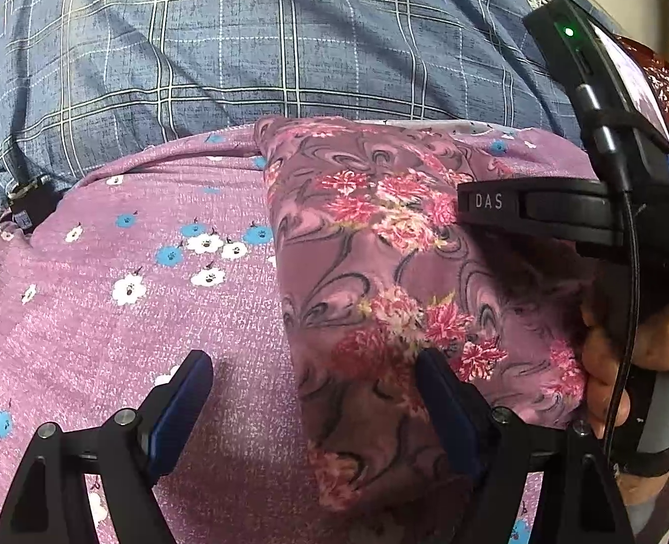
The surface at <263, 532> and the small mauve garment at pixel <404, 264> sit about 4.7 in from each other.
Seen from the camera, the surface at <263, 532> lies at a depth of 3.1 in.
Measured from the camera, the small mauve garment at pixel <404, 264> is 4.9 in away.
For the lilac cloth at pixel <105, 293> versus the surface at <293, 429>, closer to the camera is the surface at <293, 429>.
